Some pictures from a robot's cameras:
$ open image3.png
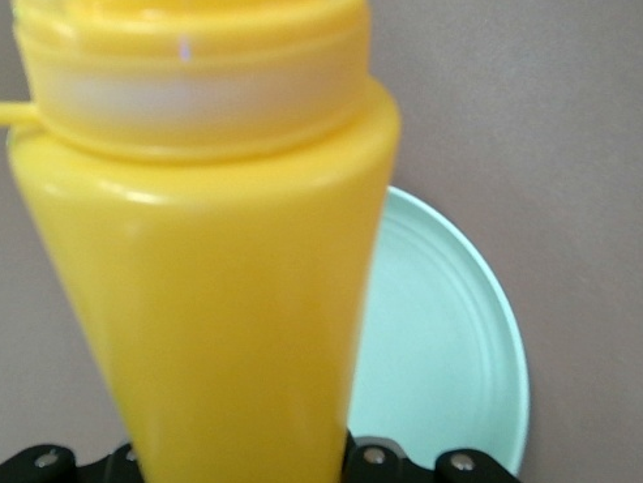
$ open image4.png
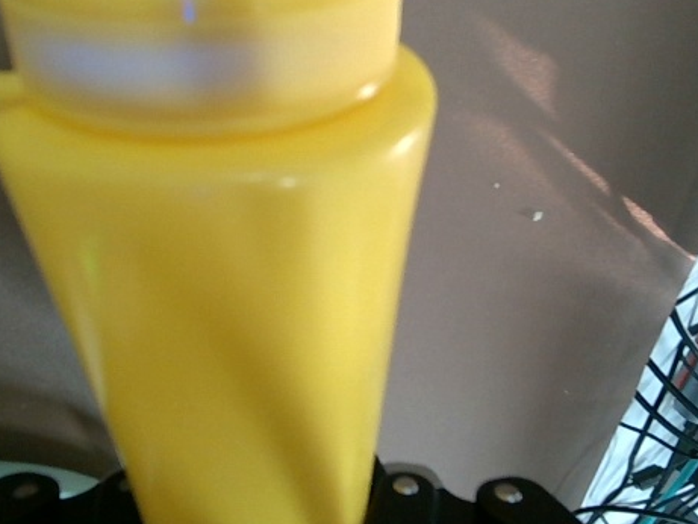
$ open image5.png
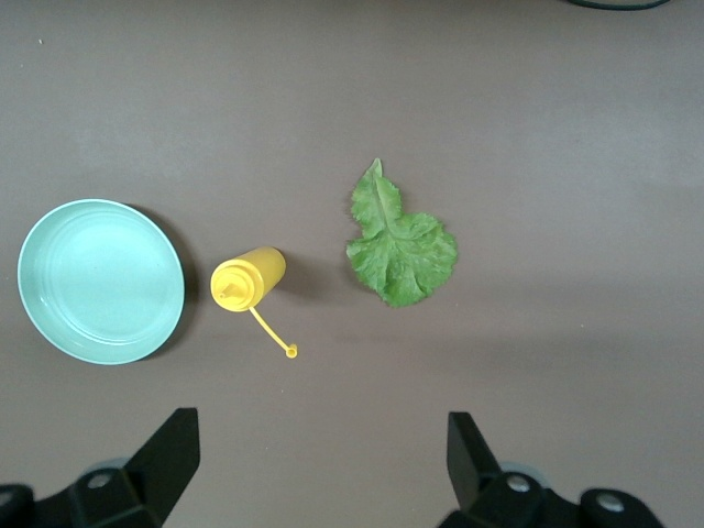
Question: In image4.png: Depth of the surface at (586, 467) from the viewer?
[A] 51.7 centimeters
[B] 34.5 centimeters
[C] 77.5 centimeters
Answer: [A] 51.7 centimeters

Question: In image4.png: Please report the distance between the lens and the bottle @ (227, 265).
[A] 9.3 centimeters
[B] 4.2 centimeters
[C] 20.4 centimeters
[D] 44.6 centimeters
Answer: [A] 9.3 centimeters

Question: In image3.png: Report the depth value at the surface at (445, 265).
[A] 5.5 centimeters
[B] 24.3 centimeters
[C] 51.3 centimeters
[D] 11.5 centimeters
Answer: [B] 24.3 centimeters

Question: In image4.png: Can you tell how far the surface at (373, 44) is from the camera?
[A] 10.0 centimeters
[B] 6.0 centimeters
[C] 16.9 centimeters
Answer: [C] 16.9 centimeters

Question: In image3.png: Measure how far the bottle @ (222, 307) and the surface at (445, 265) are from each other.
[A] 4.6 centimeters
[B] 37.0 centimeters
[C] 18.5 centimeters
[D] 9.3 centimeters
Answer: [C] 18.5 centimeters

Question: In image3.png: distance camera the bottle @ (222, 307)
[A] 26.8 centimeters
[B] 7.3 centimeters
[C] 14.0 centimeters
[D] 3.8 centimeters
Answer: [B] 7.3 centimeters

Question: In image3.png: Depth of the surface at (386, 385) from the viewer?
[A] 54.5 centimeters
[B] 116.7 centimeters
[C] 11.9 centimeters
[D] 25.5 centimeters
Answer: [D] 25.5 centimeters

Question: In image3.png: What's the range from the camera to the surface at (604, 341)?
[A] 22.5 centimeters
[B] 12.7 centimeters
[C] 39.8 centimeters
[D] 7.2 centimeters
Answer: [A] 22.5 centimeters

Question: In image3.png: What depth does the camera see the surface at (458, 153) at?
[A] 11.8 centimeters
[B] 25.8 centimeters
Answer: [B] 25.8 centimeters

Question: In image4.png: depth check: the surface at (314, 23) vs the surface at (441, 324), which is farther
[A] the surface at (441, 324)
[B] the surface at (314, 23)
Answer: [A] the surface at (441, 324)

